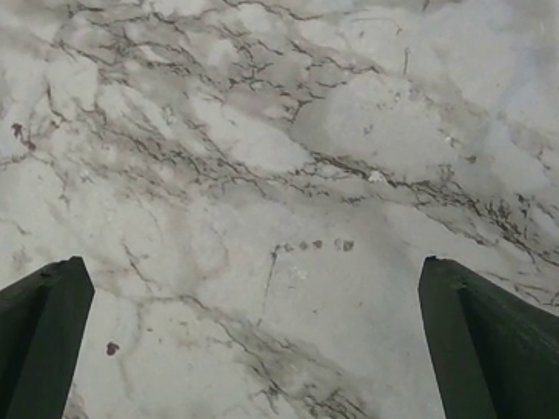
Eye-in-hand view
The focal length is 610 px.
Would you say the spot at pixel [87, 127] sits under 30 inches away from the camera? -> Yes
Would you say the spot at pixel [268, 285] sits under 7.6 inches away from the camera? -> No
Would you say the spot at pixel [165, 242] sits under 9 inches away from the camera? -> No
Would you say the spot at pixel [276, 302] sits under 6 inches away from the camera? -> No
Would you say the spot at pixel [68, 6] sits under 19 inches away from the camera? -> Yes
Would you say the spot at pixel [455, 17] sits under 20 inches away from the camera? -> Yes
